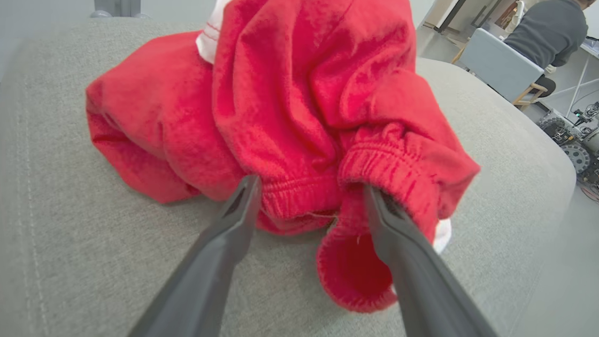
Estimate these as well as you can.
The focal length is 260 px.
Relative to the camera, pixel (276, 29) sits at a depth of 10.2cm.
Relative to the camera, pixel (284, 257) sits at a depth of 17.0cm.
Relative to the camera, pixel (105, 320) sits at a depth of 13.5cm.
